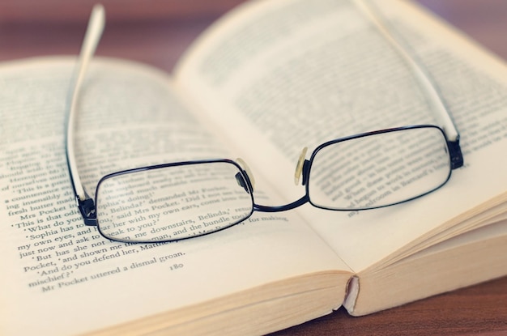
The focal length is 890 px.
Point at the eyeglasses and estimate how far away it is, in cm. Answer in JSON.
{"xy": [234, 184], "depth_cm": 30.8}
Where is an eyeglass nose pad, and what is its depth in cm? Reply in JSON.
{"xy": [300, 166], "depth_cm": 30.5}
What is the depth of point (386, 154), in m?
0.309
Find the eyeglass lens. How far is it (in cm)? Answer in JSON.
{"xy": [172, 202], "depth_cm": 29.5}
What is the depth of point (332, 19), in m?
0.388
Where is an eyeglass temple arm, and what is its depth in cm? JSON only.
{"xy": [74, 97], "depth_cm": 35.2}
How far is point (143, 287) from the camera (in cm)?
26.1
